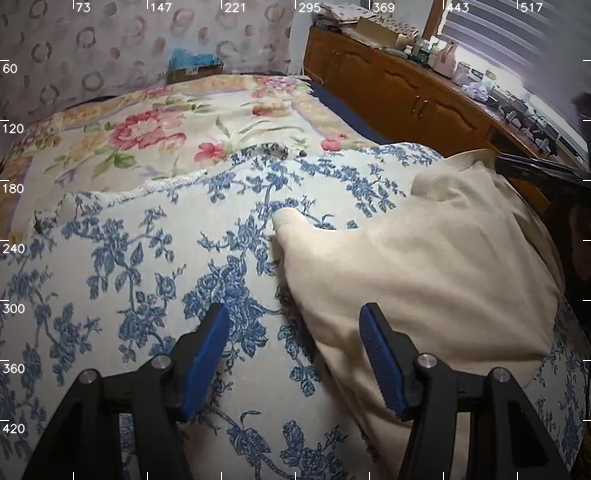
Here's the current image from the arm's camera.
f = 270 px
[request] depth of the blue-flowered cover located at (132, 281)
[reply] 6.1 inches
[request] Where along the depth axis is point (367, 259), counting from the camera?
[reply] 6.1 inches
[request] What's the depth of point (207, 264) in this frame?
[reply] 6.9 inches
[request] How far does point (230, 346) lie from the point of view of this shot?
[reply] 5.7 inches
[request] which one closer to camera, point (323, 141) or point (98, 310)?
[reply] point (98, 310)
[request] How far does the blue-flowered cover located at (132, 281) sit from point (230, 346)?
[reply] 3.2 inches
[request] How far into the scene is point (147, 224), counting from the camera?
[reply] 7.3 inches
